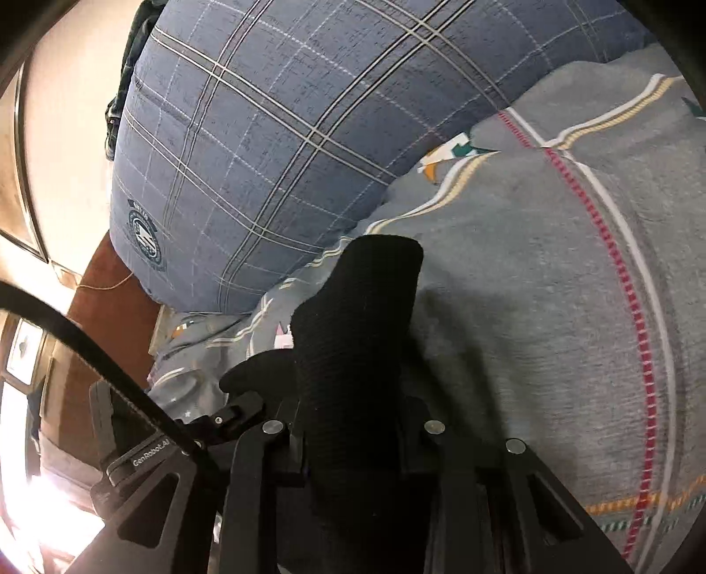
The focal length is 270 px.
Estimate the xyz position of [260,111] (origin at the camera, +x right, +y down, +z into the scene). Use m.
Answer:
(-0.090, -0.198, 0.225)

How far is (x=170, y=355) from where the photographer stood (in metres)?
0.527

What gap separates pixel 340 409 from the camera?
0.079m

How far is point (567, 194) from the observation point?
0.301 feet

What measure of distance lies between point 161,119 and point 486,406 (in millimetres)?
461

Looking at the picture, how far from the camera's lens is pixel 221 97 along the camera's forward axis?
21.7 cm

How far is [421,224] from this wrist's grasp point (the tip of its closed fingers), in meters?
0.123

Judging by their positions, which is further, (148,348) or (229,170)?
(148,348)

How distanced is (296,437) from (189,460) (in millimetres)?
36

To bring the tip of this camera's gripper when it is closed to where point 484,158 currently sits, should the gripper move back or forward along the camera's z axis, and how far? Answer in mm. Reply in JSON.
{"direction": "forward", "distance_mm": 25}

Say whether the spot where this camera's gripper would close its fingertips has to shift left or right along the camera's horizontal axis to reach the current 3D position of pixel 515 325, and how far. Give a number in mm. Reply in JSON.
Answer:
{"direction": "right", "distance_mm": 75}

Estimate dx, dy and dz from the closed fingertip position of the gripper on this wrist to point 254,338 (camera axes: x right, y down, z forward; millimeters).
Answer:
(-144, 23, 275)

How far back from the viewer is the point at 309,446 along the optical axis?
7.6 centimetres

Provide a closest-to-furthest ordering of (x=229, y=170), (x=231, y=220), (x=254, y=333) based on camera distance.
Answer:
(x=229, y=170) → (x=231, y=220) → (x=254, y=333)

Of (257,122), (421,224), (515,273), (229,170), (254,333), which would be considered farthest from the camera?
(254,333)

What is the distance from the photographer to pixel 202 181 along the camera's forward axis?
307mm

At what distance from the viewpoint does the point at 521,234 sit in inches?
4.48

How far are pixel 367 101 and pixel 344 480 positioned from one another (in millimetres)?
267

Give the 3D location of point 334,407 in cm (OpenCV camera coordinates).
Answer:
(-0.4, 3.3, 7.9)

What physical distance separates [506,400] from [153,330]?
0.816 meters

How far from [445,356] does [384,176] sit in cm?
19.8

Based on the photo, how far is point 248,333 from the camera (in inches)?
18.10

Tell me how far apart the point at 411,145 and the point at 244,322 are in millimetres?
438

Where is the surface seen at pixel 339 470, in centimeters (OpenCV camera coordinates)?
(-0.2, 5.0, 7.0)

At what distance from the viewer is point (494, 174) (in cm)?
14.0

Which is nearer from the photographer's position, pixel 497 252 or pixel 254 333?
pixel 497 252

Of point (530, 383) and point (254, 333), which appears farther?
point (254, 333)
